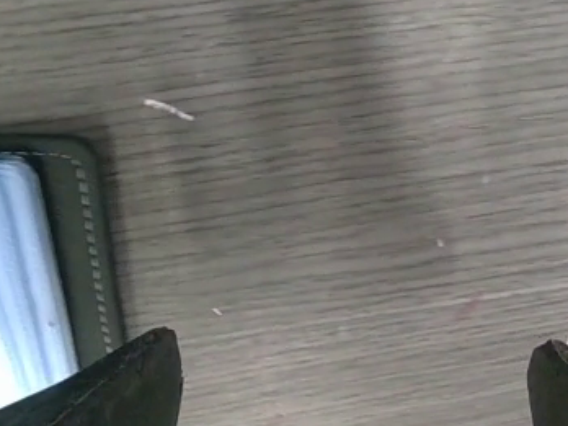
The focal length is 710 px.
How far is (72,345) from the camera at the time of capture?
168mm

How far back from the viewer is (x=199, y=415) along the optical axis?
0.621 ft

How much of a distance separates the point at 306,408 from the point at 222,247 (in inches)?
2.25

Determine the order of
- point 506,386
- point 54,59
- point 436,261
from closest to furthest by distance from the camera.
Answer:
point 54,59, point 436,261, point 506,386

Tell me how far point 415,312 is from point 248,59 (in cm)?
7.7

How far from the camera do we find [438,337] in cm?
18.5

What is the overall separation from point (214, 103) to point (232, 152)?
1.1 cm

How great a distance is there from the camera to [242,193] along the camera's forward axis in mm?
160

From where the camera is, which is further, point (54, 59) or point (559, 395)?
point (54, 59)

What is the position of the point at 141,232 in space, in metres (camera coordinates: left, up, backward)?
(0.031, -0.005, -0.162)

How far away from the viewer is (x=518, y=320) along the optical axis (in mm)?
185

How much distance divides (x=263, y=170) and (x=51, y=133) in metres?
0.043

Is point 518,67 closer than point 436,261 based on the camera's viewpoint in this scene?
Yes

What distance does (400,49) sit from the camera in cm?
14.7

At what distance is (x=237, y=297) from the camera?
0.566ft

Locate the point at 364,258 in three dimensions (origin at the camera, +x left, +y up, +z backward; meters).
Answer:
(-0.020, -0.011, -0.171)

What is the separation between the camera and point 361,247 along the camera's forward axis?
0.169 m

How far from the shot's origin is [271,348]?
181mm

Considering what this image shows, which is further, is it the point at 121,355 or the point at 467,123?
the point at 467,123

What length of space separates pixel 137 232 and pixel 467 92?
0.079 meters

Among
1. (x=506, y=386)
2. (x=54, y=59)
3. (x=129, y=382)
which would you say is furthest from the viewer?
(x=506, y=386)

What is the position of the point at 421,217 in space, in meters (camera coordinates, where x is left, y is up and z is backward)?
(-0.033, -0.001, -0.167)

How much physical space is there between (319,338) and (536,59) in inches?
3.37
